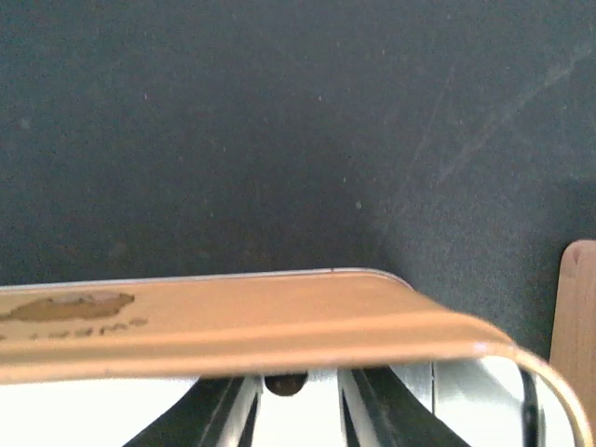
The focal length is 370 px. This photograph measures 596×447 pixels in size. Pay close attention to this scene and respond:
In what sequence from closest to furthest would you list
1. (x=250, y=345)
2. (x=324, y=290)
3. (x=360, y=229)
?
(x=250, y=345)
(x=324, y=290)
(x=360, y=229)

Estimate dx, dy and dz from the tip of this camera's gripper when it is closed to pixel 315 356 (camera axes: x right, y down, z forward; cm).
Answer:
(0.2, -1.4, -4.2)

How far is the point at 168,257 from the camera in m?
0.101

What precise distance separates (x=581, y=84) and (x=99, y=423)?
0.175 m

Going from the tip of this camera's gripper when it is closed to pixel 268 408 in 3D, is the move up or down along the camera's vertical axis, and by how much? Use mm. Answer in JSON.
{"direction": "down", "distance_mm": 18}

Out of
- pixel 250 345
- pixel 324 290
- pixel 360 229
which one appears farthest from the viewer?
pixel 360 229

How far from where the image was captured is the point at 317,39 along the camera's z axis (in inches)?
4.03

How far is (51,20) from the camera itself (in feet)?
0.314

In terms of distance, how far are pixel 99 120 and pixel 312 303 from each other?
7.6cm

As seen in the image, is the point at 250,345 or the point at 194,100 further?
the point at 194,100

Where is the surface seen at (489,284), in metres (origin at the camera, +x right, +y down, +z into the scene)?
(0.058, 0.018, 0.110)

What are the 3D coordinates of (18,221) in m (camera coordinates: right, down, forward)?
(-0.076, -0.001, 0.097)

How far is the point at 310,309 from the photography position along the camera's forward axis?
7.0cm

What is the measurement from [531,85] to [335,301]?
9.2 centimetres

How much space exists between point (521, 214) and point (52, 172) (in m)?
0.135

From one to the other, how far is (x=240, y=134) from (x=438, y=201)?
60mm

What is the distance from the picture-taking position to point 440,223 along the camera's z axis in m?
0.108

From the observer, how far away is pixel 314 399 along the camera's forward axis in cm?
10.2

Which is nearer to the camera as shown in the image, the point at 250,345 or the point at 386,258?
the point at 250,345

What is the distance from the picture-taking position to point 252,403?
0.084m

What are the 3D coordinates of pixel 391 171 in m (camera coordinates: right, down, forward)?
(0.027, -0.016, 0.106)

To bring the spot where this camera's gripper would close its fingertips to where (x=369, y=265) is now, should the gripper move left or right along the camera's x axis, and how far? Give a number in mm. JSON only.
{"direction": "right", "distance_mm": 20}

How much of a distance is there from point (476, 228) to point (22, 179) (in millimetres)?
128

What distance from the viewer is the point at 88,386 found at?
104 millimetres

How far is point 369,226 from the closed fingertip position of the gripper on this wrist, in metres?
0.040

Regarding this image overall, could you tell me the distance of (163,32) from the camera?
0.323ft
